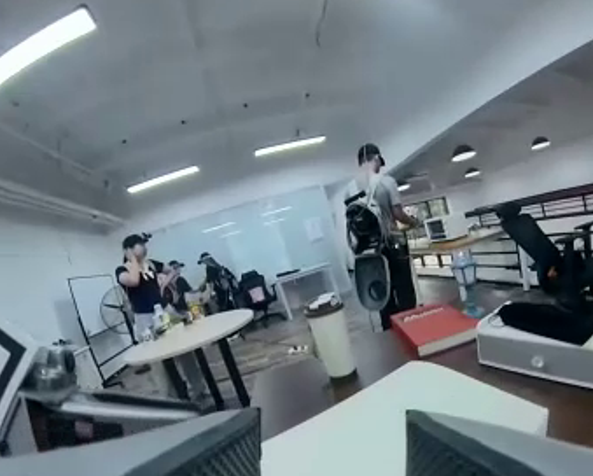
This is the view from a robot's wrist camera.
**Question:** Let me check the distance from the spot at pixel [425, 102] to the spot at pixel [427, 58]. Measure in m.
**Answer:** 0.58m

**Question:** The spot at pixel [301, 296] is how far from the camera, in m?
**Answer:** 4.70m

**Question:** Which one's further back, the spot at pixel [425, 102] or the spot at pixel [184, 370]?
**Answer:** The spot at pixel [425, 102]

